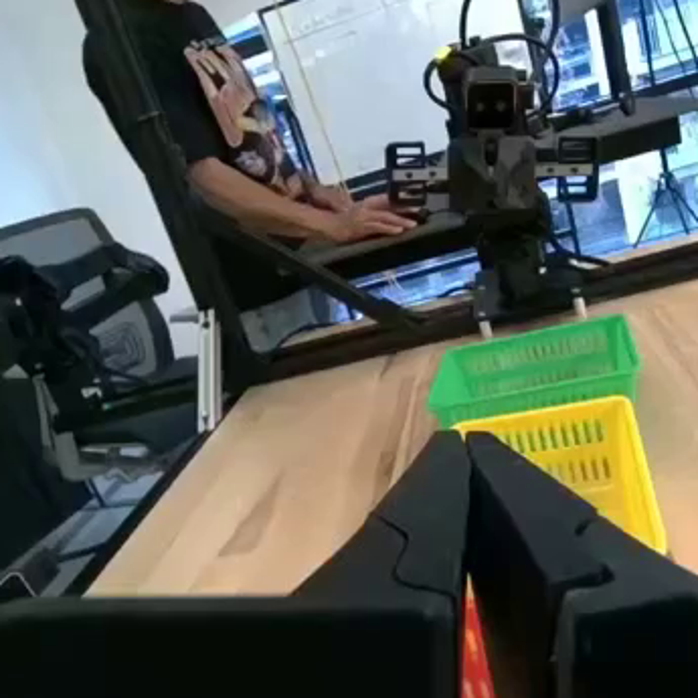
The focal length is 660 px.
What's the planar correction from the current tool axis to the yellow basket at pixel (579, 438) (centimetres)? It's 9.5cm to the right and 14.3cm down in the gripper's frame.
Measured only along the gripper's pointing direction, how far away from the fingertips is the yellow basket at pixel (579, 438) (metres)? About 0.268m along the axis.
